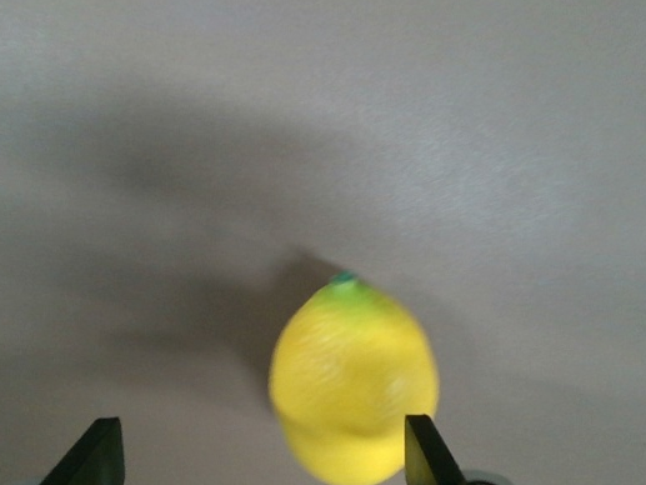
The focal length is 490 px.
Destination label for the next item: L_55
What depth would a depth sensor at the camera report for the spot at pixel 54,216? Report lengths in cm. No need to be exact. 20
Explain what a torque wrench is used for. A torque wrench is used to tighten a bolt or nut to a specific torque.
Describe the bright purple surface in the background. The background surface is not bright purple; it is a plain greyish colour.
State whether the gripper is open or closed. It is open.
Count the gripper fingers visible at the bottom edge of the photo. Two fingers.
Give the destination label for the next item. L_55
